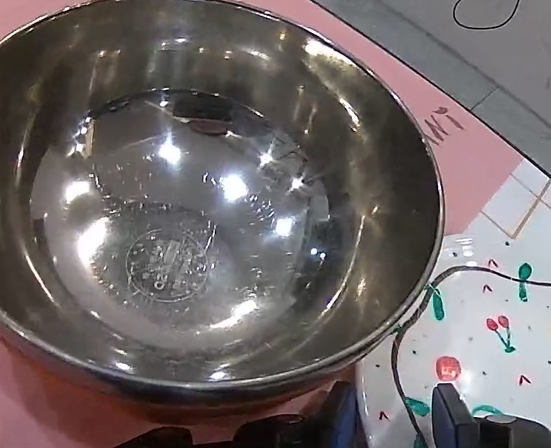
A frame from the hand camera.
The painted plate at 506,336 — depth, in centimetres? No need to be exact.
about 19cm
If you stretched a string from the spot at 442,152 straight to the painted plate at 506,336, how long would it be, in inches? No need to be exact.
about 4in
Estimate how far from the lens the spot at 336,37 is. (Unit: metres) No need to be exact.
about 0.30m
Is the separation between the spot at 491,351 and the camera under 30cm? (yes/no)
yes
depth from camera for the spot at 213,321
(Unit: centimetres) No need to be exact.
about 14cm
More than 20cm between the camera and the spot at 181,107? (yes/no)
no
